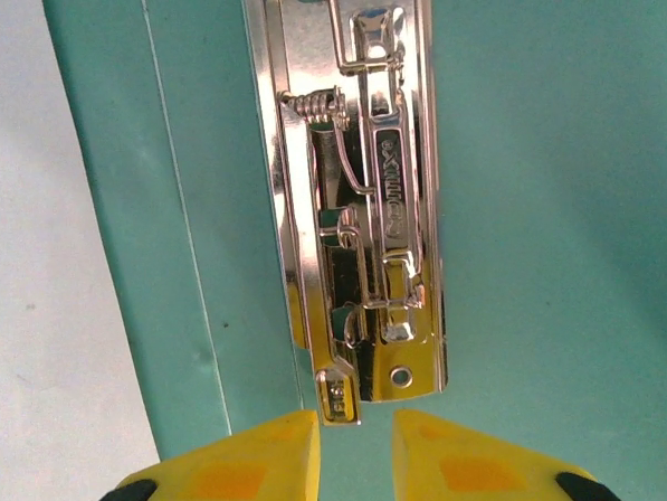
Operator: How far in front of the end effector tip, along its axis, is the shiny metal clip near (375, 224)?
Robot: Around 0.015 m forward.
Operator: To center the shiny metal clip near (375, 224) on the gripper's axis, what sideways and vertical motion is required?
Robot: You'd move 0.004 m right and 0.041 m up.
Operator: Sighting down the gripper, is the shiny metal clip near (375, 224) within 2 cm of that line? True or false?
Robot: False.
